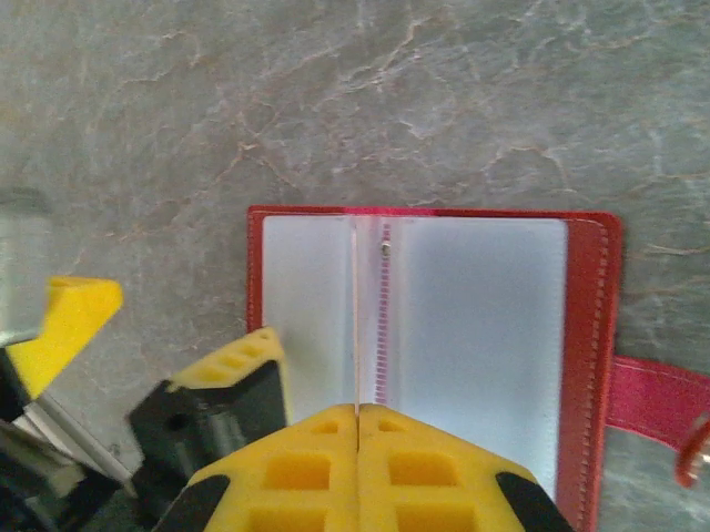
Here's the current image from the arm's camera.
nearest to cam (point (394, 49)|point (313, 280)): Point (394, 49).
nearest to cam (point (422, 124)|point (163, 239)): Point (422, 124).
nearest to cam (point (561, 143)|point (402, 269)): Point (561, 143).
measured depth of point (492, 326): 5.8 inches.
